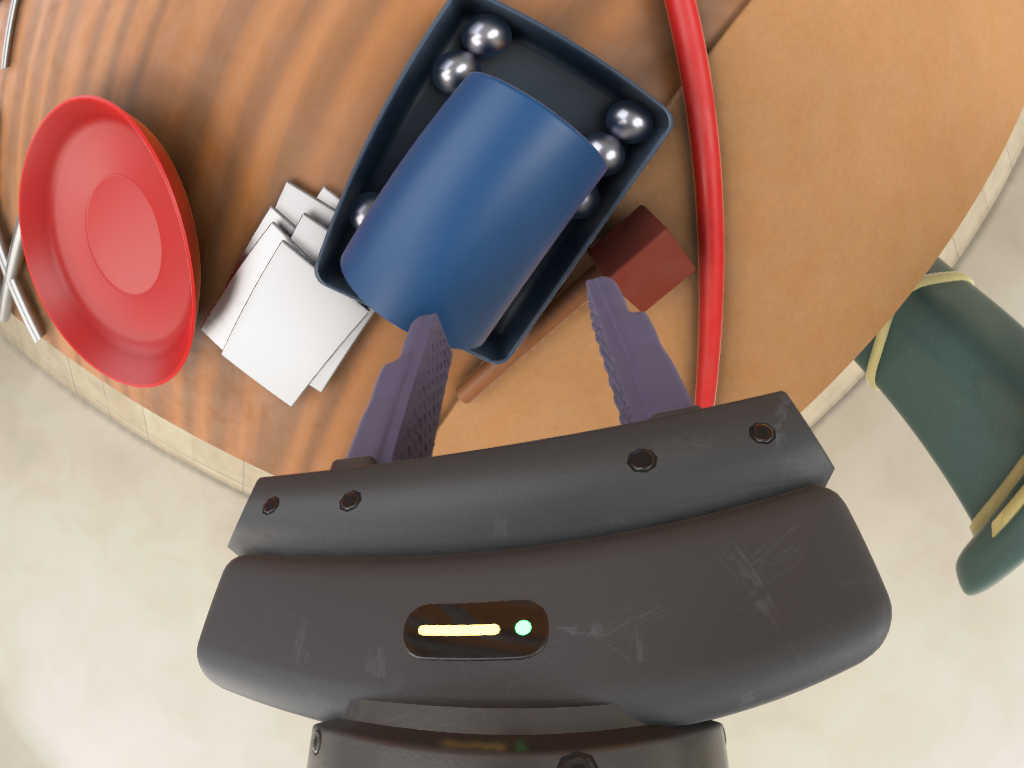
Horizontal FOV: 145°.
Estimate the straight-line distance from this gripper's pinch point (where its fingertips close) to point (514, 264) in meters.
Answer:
0.03

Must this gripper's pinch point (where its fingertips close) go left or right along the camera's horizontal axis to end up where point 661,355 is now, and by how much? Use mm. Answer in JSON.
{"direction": "right", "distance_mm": 36}

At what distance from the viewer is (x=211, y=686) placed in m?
0.97

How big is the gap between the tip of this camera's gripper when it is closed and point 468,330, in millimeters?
39

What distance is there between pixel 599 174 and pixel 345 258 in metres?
0.12

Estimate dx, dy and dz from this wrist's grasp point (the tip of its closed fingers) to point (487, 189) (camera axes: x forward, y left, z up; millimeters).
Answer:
(-8, 11, 50)

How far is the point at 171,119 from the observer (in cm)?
17.0

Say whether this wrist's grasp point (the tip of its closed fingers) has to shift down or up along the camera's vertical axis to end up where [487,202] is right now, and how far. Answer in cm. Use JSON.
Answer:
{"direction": "up", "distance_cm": 4.5}

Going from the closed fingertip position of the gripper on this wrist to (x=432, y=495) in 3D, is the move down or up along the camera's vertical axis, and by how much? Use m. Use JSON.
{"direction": "down", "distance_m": 0.043}

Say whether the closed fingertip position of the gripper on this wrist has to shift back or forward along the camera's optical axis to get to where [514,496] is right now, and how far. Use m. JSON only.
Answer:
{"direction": "back", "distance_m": 0.091}

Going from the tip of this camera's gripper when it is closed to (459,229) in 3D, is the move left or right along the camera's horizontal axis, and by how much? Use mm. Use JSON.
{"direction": "left", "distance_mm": 22}

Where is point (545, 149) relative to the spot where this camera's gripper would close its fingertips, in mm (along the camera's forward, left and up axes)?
(-15, -11, 65)

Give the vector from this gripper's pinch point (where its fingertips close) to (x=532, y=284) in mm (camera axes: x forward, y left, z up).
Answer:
(103, -12, 39)

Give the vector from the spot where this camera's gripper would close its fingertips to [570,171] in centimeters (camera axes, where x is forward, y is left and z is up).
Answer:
(-0.5, -2.2, 6.1)

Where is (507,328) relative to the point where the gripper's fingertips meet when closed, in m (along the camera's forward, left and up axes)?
(0.118, 0.004, 0.012)

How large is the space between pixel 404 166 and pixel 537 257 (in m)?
0.07

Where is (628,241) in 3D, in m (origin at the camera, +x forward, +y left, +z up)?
(0.208, -0.065, 0.079)

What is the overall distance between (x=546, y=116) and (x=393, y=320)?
0.10 m

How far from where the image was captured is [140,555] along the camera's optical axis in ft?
3.71

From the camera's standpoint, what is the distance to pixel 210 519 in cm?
147.5
